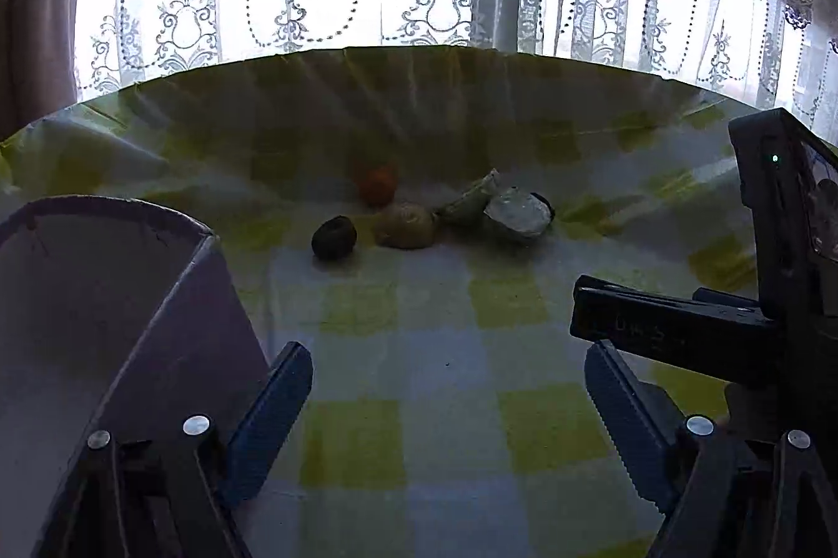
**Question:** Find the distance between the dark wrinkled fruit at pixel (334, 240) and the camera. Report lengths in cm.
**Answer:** It's 32.0 cm away.

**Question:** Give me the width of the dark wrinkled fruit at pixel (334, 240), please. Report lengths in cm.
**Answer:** I'd say 4.2 cm.

